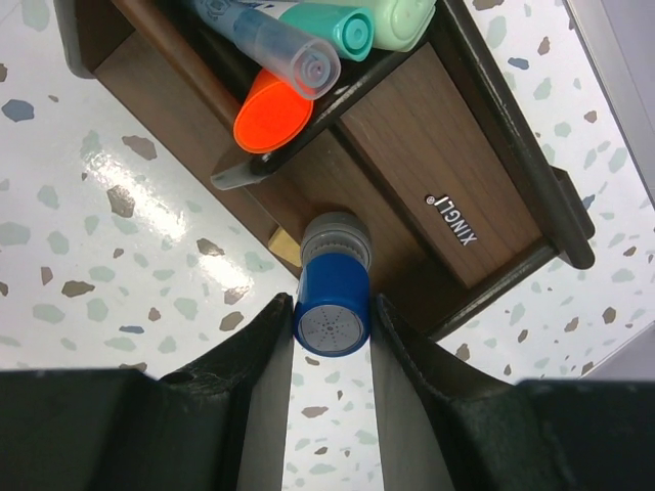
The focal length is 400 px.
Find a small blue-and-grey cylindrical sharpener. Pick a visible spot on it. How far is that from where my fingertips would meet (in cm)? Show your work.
Where the fingertips would meet: at (331, 300), depth ≈ 14.9 cm
Small blue-and-grey cylindrical sharpener: at (331, 316), depth ≈ 13.2 cm
Forward = object depth - fingertip depth = 13.2 - 14.9 = -1.7 cm
Right of the fingertips ≈ 0.0 cm
Down from the fingertips ≈ 0.3 cm
Distance = √(forward² + right² + down²) = √((-1.7)² + 0.0² + 0.3²) = 1.7 cm
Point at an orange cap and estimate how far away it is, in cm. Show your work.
Location: (273, 115)
Opposite edges: (244, 102), (294, 136)
Size in the image = √((294 - 244)² + (136 - 102)²) = 60 px
Physical size ≈ 1.6 cm
Depth = focal length × physical size / size in the image = 400 × 1.6 / 60 = 10.7 cm
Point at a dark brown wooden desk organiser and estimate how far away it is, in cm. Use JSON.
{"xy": [412, 127], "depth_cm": 14.1}
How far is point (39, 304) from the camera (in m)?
0.270
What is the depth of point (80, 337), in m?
0.285
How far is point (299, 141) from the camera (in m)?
0.131
